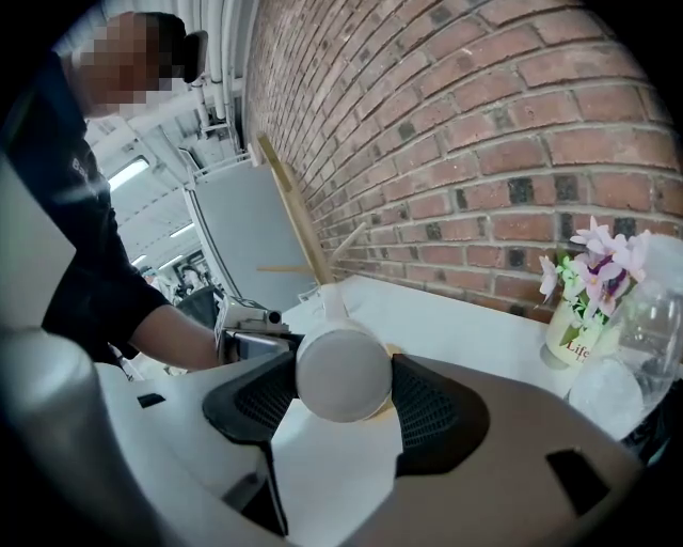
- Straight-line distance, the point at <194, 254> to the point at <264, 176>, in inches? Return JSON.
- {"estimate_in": 206.1}
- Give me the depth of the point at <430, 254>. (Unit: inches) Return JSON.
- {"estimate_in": 14.9}
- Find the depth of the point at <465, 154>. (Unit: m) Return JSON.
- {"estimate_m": 0.202}
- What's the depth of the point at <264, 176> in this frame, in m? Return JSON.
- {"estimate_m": 0.806}
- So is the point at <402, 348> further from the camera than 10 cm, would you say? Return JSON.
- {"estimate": true}
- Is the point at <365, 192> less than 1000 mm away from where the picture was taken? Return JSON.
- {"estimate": true}
